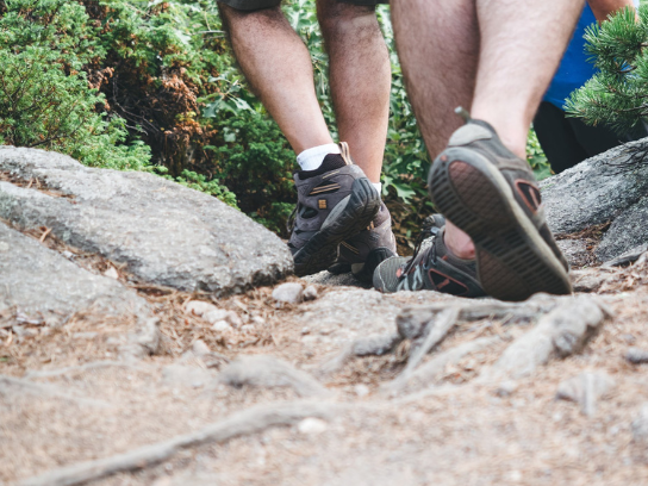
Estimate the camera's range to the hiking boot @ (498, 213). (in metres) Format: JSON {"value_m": 1.30}
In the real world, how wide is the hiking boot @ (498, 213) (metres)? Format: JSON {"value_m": 0.12}
